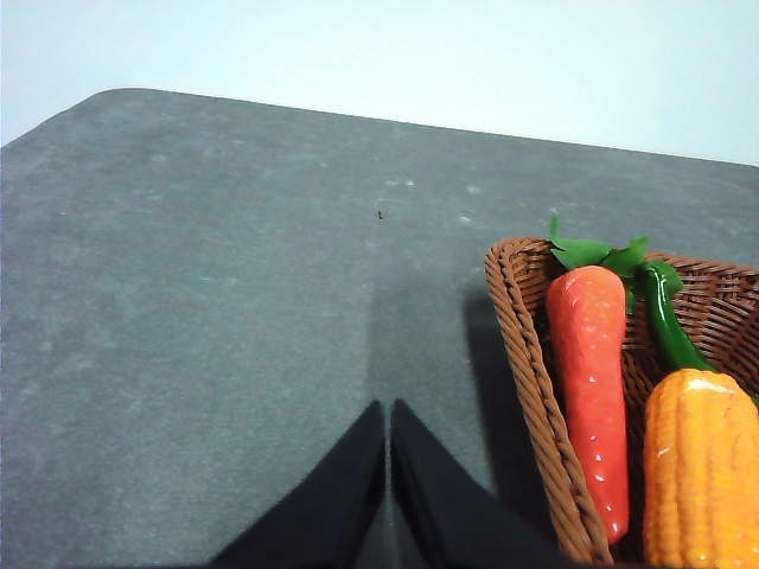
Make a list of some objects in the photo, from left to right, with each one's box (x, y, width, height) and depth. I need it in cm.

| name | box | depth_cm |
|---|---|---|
| brown wicker basket | [485, 237, 274, 326] | 33.7 |
| red carrot | [547, 266, 82, 277] | 27.5 |
| green chili pepper | [640, 262, 77, 109] | 29.7 |
| orange corn cob | [644, 369, 115, 200] | 21.4 |

